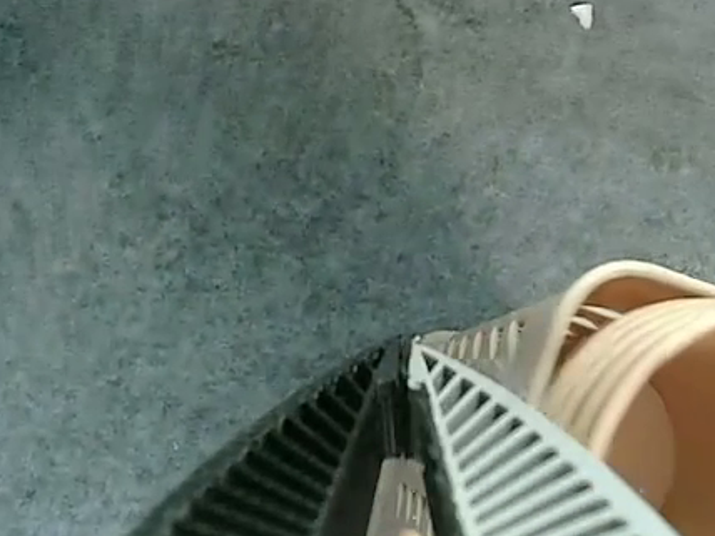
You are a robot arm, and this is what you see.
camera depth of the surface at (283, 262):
30 centimetres
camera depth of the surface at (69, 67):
30 centimetres
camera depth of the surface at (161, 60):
31 centimetres
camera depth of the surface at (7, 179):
29 centimetres
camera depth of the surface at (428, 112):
33 centimetres
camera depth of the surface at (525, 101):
34 centimetres
